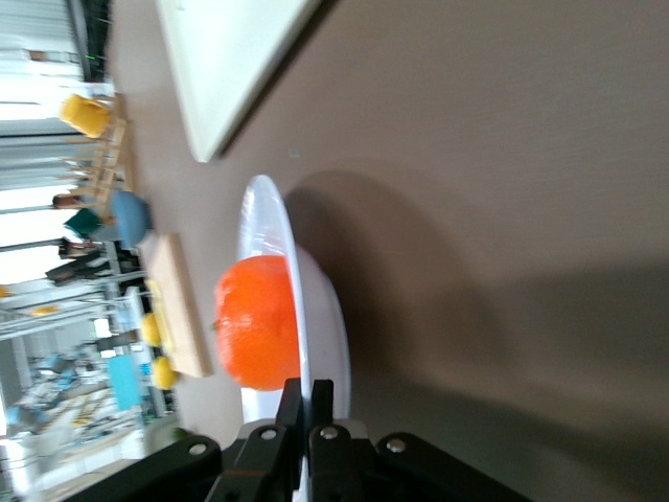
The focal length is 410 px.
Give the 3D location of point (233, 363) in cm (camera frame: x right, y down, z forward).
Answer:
(-5.2, 5.6, 20.4)

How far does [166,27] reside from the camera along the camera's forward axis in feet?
1.367

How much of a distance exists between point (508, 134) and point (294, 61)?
157 mm

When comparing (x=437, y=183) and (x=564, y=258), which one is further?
(x=437, y=183)

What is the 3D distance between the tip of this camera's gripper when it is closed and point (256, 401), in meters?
0.146

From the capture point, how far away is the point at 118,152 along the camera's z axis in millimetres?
909

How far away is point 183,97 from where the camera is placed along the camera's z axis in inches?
16.14

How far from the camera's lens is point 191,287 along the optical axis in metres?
0.639

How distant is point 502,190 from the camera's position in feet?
0.462

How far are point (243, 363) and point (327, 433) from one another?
95mm

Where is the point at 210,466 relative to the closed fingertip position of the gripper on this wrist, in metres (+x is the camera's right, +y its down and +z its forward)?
(-0.023, -0.003, -0.057)

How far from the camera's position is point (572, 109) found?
117 millimetres

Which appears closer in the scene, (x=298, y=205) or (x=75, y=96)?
(x=298, y=205)

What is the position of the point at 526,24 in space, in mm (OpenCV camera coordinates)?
(58, -70, 123)

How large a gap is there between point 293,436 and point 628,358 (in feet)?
0.333

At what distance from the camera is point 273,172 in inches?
11.79

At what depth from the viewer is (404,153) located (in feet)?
0.587

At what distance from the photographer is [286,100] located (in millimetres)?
261

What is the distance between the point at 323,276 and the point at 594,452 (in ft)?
0.400

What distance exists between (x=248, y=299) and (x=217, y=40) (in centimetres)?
24.3

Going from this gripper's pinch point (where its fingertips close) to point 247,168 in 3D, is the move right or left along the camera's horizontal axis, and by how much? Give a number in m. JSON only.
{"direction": "left", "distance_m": 0.065}

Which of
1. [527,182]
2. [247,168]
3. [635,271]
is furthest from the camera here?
[247,168]

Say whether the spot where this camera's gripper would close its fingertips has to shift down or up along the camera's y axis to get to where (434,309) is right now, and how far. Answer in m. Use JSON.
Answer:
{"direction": "up", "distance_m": 0.035}

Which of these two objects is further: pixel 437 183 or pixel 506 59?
pixel 437 183

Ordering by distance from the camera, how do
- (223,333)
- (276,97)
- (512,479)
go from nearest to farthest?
(512,479)
(223,333)
(276,97)

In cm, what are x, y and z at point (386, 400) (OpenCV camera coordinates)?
(2.7, 8.1, 22.1)

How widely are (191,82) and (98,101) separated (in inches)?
26.24
